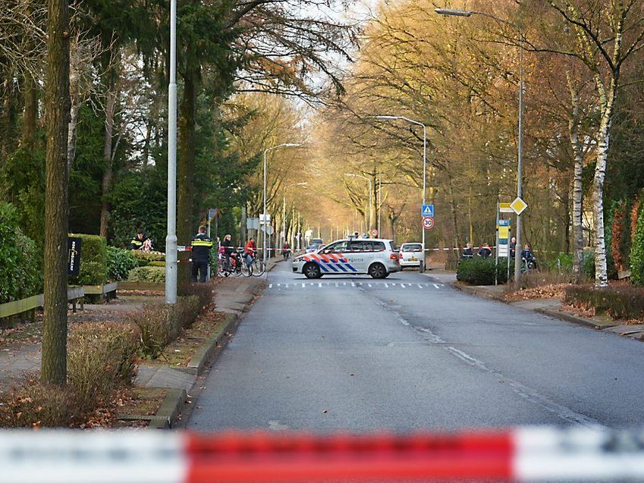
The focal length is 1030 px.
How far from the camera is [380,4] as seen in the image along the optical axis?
48.2 m

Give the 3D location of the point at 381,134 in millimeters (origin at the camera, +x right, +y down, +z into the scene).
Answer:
(3291, -5873, 56641)

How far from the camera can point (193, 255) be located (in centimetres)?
3486

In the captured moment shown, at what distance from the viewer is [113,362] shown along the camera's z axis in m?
9.93

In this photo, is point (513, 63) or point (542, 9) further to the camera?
point (513, 63)

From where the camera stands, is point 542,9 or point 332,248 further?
point 332,248

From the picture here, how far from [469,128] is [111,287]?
2265cm

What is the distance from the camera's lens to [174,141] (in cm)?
1966

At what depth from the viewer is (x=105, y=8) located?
18002 mm

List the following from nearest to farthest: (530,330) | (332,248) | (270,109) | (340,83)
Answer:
(530,330), (340,83), (332,248), (270,109)

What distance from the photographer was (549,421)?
9490 millimetres

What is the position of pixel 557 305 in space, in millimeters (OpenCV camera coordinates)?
(6505, 1763, 28459)

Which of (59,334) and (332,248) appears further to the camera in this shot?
(332,248)

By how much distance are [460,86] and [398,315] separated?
22.1 metres

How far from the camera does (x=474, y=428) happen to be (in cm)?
914

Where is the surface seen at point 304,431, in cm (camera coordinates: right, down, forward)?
(-15, 165, 895)

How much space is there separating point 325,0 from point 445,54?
23699 mm

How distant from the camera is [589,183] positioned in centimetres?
3987

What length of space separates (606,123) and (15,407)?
21926 millimetres

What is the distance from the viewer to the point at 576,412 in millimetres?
10101

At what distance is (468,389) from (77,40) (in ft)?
41.7

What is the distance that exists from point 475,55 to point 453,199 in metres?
12.6

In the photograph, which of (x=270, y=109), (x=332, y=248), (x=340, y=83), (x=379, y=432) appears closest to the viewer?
(x=379, y=432)
